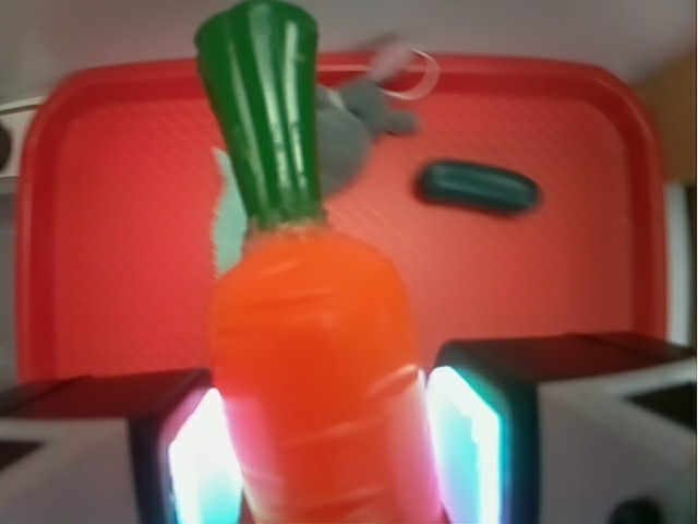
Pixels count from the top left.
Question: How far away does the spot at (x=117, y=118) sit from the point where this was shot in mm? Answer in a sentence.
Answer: From the look of it, the spot at (x=117, y=118) is 232 mm from the camera.

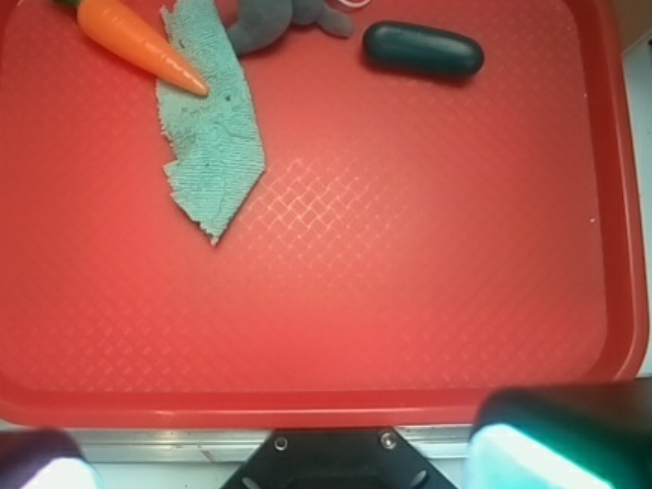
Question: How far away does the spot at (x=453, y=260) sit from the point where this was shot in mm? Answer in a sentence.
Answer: From the look of it, the spot at (x=453, y=260) is 317 mm from the camera.

